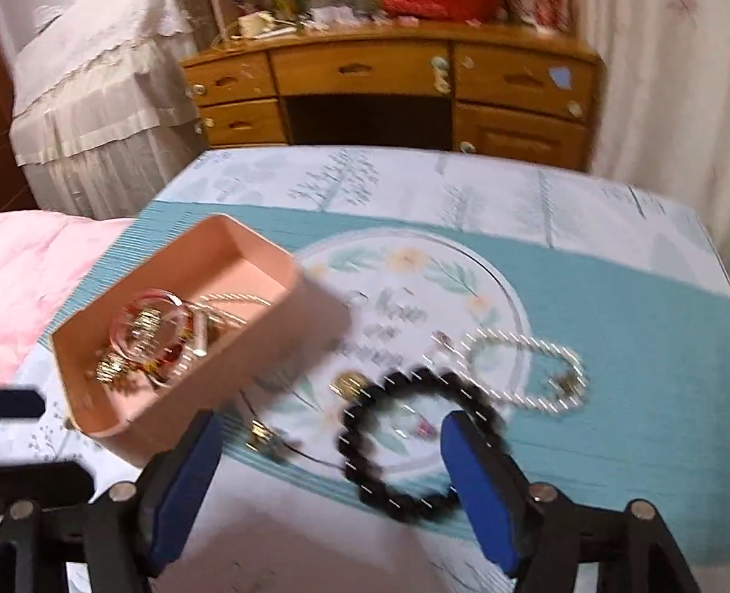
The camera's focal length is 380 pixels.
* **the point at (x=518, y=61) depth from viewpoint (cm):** 67.9
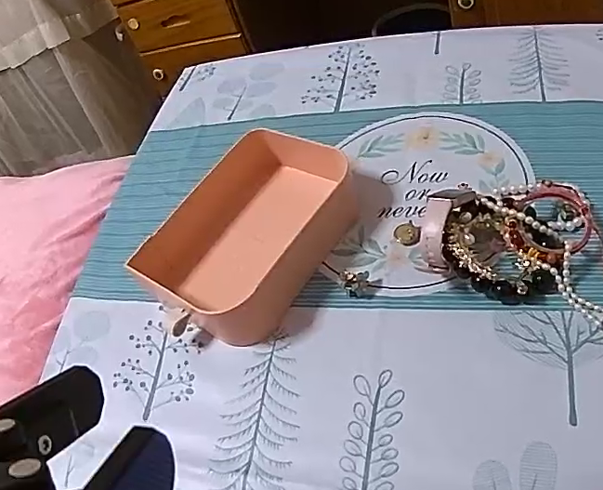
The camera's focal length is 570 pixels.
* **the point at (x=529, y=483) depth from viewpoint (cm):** 29.8
